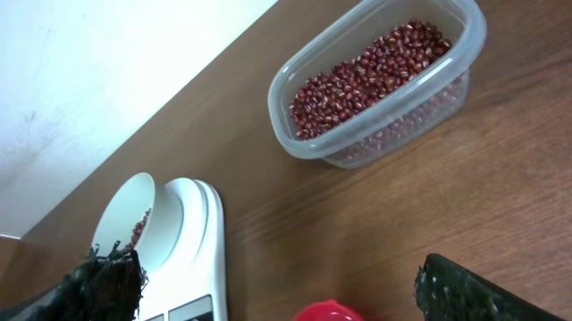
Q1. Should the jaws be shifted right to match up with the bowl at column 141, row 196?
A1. no

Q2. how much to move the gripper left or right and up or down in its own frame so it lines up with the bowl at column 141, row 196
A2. left by 18.1 centimeters, then down by 12.2 centimeters

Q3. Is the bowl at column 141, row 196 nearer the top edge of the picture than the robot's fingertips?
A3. yes

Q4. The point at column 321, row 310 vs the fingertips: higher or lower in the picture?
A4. lower

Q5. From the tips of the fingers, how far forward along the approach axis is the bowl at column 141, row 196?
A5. 23.9 centimeters

